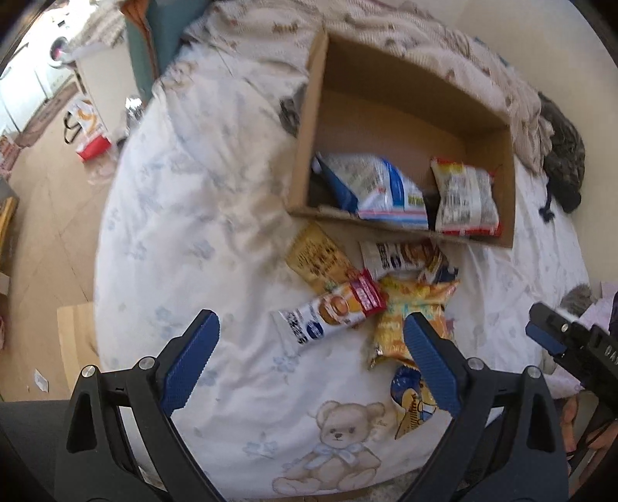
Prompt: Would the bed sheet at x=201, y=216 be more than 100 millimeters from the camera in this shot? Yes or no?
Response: Yes

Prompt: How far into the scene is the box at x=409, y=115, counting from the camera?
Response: 287 millimeters

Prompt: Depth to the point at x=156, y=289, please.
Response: 196 millimeters

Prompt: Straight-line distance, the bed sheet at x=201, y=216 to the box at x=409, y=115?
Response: 309 millimeters

